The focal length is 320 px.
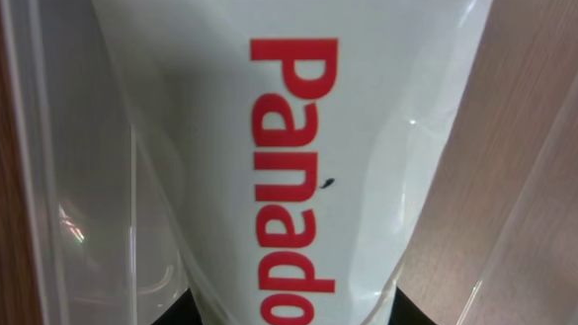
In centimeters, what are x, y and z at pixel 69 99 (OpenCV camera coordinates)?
(-10.2, -3.0, 15.0)

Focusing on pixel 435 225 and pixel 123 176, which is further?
pixel 435 225

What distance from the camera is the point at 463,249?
19.9 centimetres

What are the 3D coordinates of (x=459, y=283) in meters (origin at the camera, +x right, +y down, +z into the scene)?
(0.114, 0.080, 0.210)

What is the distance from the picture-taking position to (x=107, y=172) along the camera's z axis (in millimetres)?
165

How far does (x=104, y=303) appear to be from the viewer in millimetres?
199

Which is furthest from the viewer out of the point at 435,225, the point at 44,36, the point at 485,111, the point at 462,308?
the point at 462,308

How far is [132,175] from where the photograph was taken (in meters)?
0.17

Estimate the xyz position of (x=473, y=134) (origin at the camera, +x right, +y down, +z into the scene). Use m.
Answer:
(0.099, -0.015, 0.169)

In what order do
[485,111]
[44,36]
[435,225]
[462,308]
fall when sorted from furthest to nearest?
1. [462,308]
2. [435,225]
3. [485,111]
4. [44,36]

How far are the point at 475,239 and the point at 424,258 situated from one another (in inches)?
1.33

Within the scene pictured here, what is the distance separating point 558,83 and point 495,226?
0.289 ft

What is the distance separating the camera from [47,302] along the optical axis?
7.72 inches

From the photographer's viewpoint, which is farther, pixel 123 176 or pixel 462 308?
pixel 462 308

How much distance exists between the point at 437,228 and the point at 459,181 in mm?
33

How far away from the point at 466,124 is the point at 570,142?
0.215 ft

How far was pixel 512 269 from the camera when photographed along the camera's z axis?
0.21 meters

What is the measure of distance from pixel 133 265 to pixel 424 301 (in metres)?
0.19

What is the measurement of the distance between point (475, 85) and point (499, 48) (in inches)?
0.77

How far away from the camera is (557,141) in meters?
0.17

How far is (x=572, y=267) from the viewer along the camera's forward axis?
0.21m

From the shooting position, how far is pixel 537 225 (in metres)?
0.20

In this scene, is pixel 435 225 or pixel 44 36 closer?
pixel 44 36
